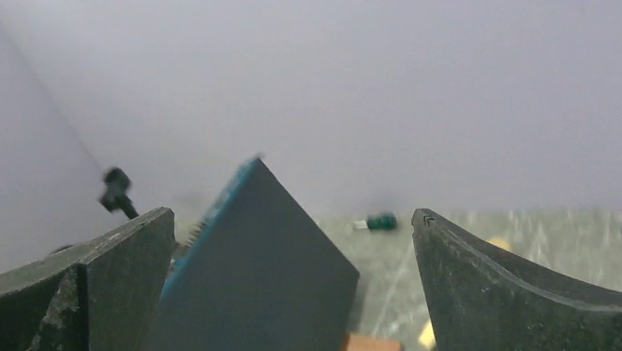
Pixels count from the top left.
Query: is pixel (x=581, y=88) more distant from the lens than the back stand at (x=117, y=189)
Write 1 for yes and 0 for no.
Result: 0
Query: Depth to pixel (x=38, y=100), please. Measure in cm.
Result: 92.2
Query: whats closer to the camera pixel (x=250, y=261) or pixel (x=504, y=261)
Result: pixel (x=504, y=261)
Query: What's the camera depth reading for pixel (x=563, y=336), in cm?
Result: 6.1
